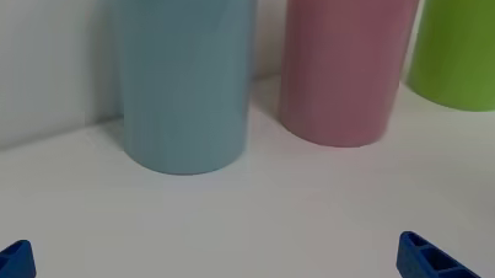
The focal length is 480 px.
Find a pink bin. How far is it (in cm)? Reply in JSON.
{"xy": [348, 26], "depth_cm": 53.3}
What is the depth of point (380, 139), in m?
0.631
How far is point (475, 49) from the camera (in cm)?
66.3
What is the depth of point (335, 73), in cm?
56.5
